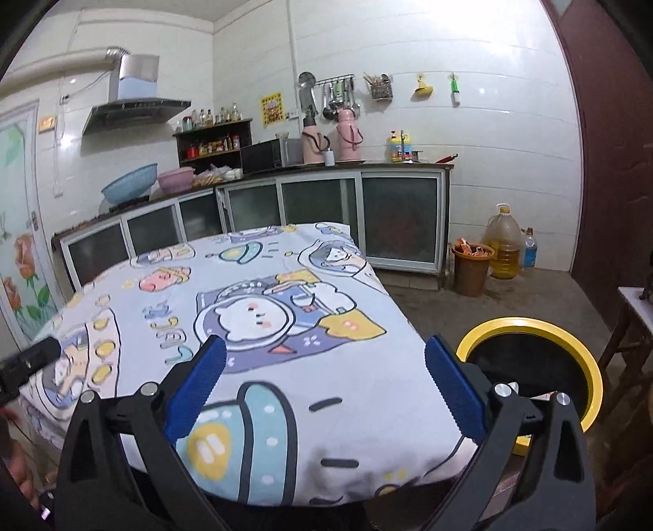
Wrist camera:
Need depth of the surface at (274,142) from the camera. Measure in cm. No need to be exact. I'd estimate 177 centimeters.
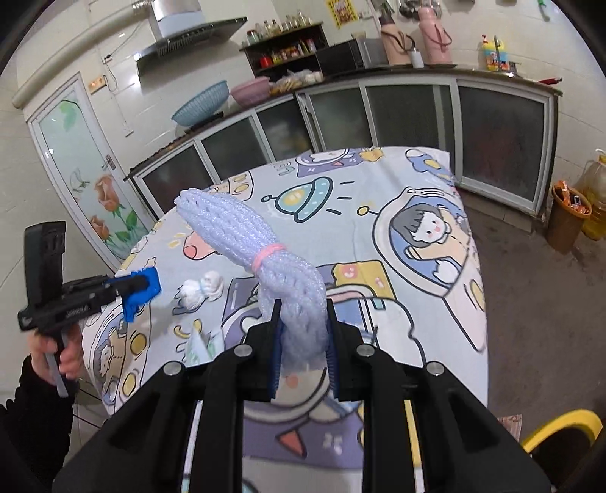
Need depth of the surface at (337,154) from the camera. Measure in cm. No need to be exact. I'd estimate 61 centimeters.
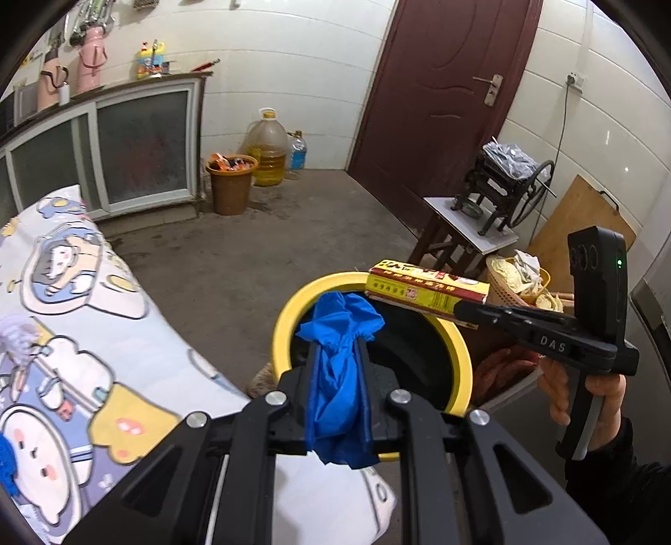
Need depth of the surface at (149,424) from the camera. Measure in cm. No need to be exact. I'd estimate 14 centimeters.
